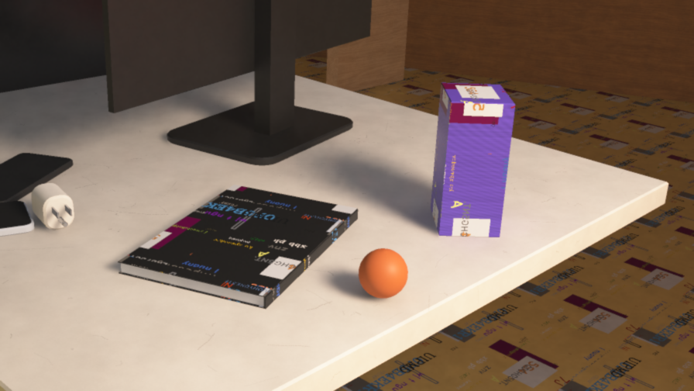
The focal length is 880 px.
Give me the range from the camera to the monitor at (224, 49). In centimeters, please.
106
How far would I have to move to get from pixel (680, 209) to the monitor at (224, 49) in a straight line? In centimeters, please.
204
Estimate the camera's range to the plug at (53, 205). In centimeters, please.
85
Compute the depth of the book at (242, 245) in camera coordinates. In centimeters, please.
82
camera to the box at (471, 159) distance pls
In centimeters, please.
86
